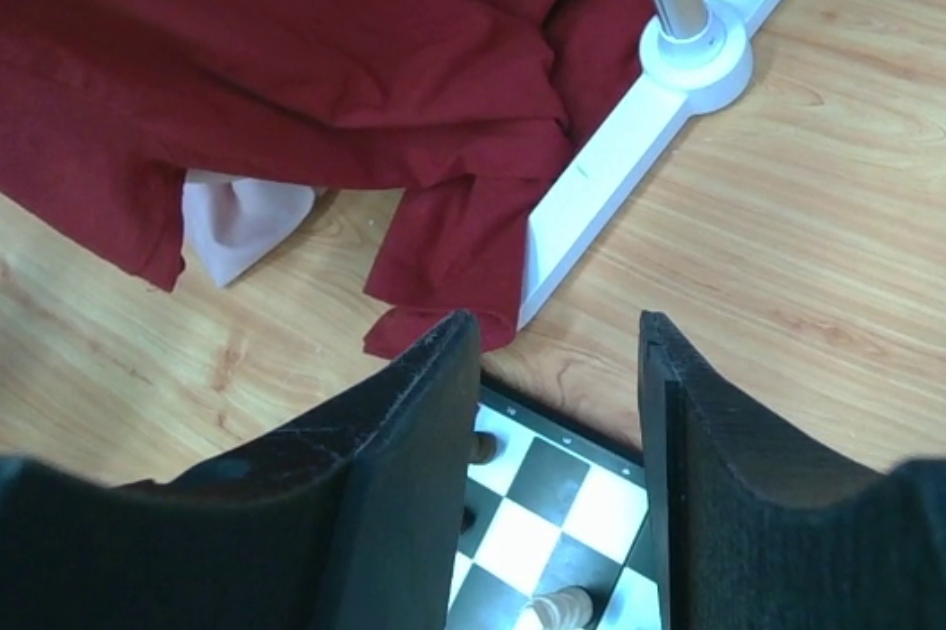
Q: Teleop check — nudging the hand 81 mm forward, would it still be short of the black-and-white chequered board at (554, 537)? Yes or no?
A: no
Q: For the black-and-white chequered board, what's the left/right correction for the gripper? (Unit: millimeters)
A: left 9 mm
